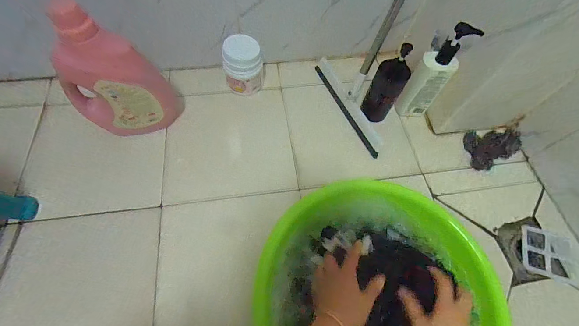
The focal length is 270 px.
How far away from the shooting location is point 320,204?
466 mm

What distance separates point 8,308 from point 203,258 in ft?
1.144

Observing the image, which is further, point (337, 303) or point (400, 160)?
point (400, 160)

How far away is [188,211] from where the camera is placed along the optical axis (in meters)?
0.559

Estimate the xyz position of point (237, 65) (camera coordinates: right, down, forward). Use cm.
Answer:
(-12.6, -23.6, 64.3)

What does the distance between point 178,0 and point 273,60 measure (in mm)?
246

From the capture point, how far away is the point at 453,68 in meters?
0.566

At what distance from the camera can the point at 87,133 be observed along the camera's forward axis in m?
0.717

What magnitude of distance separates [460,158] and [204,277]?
64.0 cm

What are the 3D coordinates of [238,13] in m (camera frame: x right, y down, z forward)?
(-0.121, -0.351, 0.626)

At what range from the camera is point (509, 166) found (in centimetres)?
63.3

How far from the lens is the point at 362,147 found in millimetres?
652

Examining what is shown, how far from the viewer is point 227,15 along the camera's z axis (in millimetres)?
624

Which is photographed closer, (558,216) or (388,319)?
(388,319)

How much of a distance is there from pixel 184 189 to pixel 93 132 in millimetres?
364

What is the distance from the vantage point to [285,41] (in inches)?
26.53

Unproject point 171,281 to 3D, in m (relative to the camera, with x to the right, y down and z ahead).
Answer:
(-0.223, 0.224, 0.500)

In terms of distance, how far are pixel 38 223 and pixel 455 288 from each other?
78.1cm

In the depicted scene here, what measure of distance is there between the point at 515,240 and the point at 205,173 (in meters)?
0.702

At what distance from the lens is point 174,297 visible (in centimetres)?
49.3

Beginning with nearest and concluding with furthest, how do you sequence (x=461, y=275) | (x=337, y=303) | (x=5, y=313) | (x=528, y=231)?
1. (x=337, y=303)
2. (x=461, y=275)
3. (x=5, y=313)
4. (x=528, y=231)

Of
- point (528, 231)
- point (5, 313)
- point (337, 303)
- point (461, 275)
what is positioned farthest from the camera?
point (528, 231)
